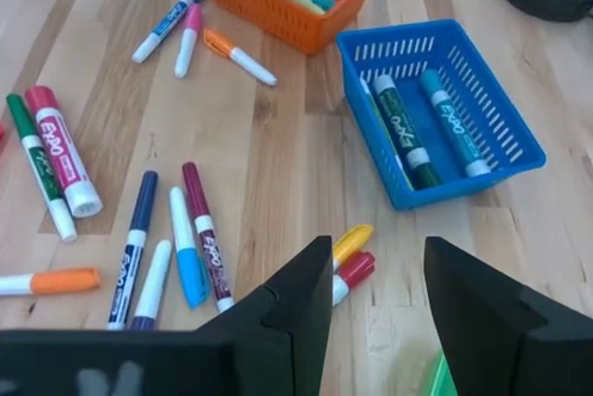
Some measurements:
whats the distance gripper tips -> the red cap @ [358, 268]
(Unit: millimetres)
159 millimetres
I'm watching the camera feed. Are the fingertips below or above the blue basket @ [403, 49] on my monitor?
below
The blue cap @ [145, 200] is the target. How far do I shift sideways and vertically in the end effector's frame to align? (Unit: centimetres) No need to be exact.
left: 15 centimetres; down: 5 centimetres
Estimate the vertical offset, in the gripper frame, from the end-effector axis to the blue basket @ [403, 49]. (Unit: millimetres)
up: 46 millimetres
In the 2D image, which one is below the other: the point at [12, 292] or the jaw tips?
the point at [12, 292]
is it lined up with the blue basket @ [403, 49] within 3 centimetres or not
no
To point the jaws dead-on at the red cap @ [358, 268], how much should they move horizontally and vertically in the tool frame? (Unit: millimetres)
left: 1 millimetre; down: 91 millimetres
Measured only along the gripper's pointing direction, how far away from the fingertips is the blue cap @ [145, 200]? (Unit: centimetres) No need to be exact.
15 centimetres
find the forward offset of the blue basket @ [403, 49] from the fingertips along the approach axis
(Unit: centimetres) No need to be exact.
26 centimetres
